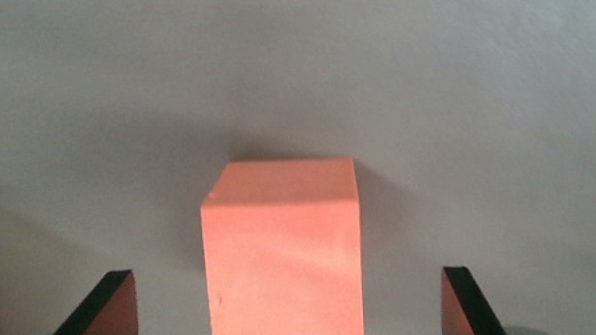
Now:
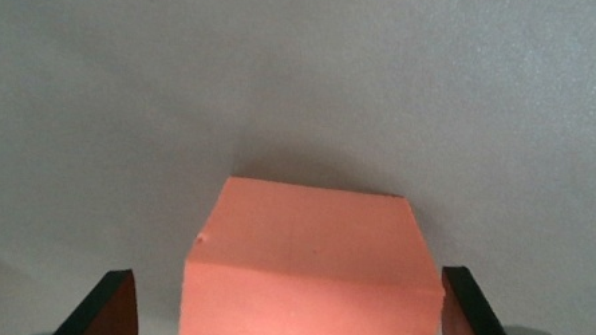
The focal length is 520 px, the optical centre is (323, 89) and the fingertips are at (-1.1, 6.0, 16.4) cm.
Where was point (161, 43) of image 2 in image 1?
[167, 73]
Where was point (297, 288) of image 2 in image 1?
[272, 213]
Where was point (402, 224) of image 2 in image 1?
[344, 172]
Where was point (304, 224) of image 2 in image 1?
[280, 180]
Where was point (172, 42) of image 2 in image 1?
[175, 71]
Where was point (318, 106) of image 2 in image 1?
[284, 104]
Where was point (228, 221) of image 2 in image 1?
[229, 185]
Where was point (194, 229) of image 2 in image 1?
[205, 193]
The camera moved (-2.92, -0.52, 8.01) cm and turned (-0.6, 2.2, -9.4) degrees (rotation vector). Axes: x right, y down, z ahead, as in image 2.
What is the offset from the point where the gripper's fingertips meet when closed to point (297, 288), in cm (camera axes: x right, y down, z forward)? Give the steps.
In image 1: (272, 213)
Lens distortion: small
Without the rotation = (272, 213) rotated by (0.6, -2.2, 9.4) degrees = (233, 196)
Disparity in y = 196 − 288 = -92 px
Pixels from centre = 196 − 89 = 107 px
Depth = (focal length × move down − pixels from centre × move ahead) ÷ disparity = (520 × (-0.52) − 107 × 8.01) ÷ (-92) = (-270.4 − 857.07) ÷ (-92) = -1127.47 ÷ (-92) = 12.3 cm
Right of the camera = (x − centre x) × depth ÷ focal length = (297 − 323) × 12.3 ÷ 520 = -0.6 cm
Down from the camera = (y − centre y) × depth ÷ focal length = (288 − 89) × 12.3 ÷ 520 = 4.7 cm
From the fingertips = (right, down, depth) − fingertips = (-0.6, 4.7, 12.3) − (-1.1, 6.0, 16.4) = (0.5, -1.3, -4.1) cm
Would the fingertips close on that exact spot? maybe
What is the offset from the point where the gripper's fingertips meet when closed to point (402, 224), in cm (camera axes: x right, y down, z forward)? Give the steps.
In image 1: (344, 172)
Lens distortion: small
Without the rotation = (344, 172) rotated by (0.6, -2.2, 9.4) degrees = (311, 167)
Disparity in x = 311 − 402 = -91 px
Pixels from centre = 311 − 323 = -12 px
Depth = (focal length × move right − pixels from centre × move ahead) ÷ disparity = (520 × (-2.92) − (-12) × 8.01) ÷ (-91) = (-1518.4 − (-96.12)) ÷ (-91) = -1422.28 ÷ (-91) = 15.6 cm
Right of the camera = (x − centre x) × depth ÷ focal length = (402 − 323) × 15.6 ÷ 520 = 2.4 cm
Down from the camera = (y − centre y) × depth ÷ focal length = (224 − 89) × 15.6 ÷ 520 = 4.0 cm
From the fingertips = (right, down, depth) − fingertips = (2.4, 4.0, 15.6) − (-1.1, 6.0, 16.4) = (3.5, -2.0, -0.8) cm
Would the fingertips close on that exact spot? no
